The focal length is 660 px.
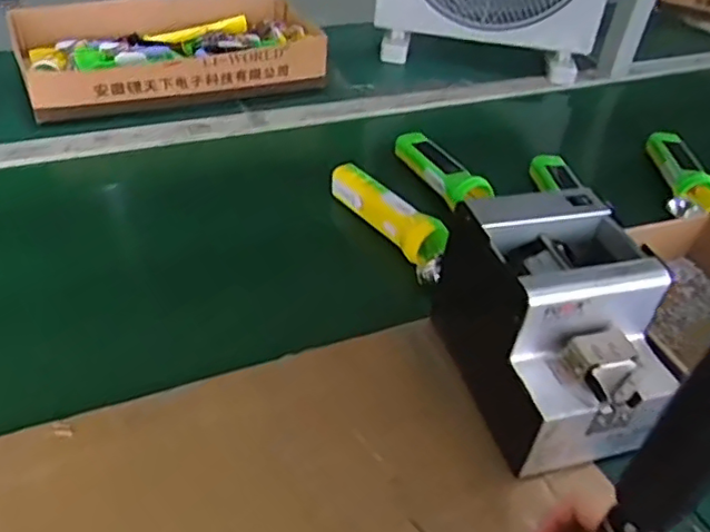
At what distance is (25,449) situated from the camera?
48.7cm

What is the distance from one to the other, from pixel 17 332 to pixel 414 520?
713mm

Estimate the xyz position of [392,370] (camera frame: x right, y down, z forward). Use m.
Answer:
(0.033, 0.091, 0.572)

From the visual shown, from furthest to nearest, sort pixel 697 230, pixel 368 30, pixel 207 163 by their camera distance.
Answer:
pixel 368 30
pixel 207 163
pixel 697 230

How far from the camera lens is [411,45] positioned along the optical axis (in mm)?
1109

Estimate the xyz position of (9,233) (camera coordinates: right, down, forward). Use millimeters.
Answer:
(-491, -47, 933)

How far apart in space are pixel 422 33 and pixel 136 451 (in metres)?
0.850

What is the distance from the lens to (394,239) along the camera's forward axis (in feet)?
2.345

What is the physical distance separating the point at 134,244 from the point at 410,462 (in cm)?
59.1

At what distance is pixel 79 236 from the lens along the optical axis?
0.951 m

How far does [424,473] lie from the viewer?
0.511 metres

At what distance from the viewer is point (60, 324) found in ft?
3.139

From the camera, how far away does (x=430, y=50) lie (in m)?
1.112

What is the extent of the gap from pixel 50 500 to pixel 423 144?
588 mm

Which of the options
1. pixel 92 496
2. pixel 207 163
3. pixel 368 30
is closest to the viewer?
pixel 92 496

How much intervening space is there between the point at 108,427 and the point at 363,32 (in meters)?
0.821

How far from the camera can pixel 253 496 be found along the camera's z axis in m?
0.480

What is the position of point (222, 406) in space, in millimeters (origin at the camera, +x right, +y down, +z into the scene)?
(-107, 113, 527)

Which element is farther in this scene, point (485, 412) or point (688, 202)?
point (688, 202)

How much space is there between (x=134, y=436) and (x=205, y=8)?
79.9cm

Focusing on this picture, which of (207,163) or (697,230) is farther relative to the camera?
(207,163)

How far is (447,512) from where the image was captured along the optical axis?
1.596 ft
